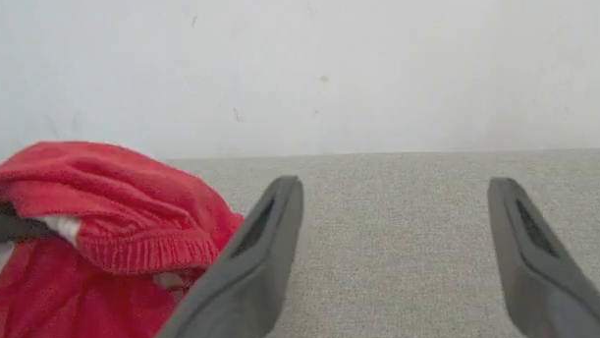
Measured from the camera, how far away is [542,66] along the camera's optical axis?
551mm

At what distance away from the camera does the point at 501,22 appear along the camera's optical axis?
53.6 cm

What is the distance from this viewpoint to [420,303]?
29.5 centimetres

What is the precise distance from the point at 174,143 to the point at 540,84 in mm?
499

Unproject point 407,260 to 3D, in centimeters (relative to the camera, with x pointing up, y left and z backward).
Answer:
(-6.3, -7.2, -32.9)

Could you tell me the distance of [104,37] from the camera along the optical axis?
25.72 inches

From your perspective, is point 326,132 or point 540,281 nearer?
point 540,281

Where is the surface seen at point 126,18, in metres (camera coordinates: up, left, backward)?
(0.187, 0.212, -0.634)

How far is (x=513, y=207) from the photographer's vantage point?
9.0 cm

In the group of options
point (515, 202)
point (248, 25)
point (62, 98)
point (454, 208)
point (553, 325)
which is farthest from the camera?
point (62, 98)

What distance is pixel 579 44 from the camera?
0.528m

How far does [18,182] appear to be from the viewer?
8.25 inches

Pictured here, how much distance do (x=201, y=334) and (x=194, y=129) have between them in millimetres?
637

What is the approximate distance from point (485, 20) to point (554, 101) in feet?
0.470

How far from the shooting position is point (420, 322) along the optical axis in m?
0.282

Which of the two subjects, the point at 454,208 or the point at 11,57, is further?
the point at 11,57

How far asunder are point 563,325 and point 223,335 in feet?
0.166

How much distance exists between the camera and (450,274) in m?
0.313

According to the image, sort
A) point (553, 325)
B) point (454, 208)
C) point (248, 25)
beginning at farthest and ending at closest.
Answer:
point (248, 25)
point (454, 208)
point (553, 325)

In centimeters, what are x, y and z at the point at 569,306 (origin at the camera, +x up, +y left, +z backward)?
(-2.1, -4.0, -6.8)

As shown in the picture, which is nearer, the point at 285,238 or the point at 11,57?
the point at 285,238

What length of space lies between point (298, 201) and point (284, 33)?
1.716 ft

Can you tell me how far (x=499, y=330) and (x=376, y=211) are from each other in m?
0.143
